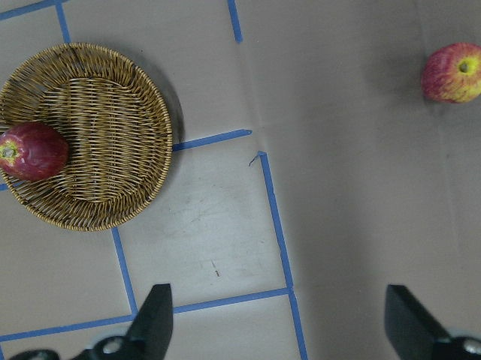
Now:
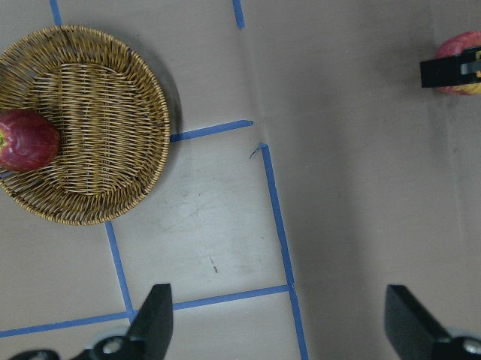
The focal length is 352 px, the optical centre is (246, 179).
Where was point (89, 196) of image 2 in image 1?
[96, 204]
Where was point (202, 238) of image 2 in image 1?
[204, 243]
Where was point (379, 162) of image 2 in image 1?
[373, 168]
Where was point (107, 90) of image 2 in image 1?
[112, 102]
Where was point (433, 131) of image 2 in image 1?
[425, 138]
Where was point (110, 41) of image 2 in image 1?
[115, 57]
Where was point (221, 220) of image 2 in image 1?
[222, 226]
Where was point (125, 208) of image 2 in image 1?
[130, 214]
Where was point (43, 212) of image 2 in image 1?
[52, 219]
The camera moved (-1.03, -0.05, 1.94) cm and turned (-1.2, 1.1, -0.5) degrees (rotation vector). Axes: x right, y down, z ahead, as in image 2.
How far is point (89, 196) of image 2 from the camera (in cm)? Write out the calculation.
Same point in image 1: (96, 204)
Lens distortion: small
Corrected for the turn = (96, 204) rotated by (1.2, -1.1, 0.5) degrees = (88, 195)
Shift in x = 88 − 89 = -1 px, too small to triangulate
Depth ≈ 47.2 cm
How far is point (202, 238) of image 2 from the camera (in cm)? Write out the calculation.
Same point in image 1: (204, 243)
Lens distortion: small
Corrected for the turn = (204, 243) rotated by (1.2, -1.1, 0.5) degrees = (197, 235)
Shift in x = 197 − 202 = -5 px, too small to triangulate
Depth ≈ 48.2 cm
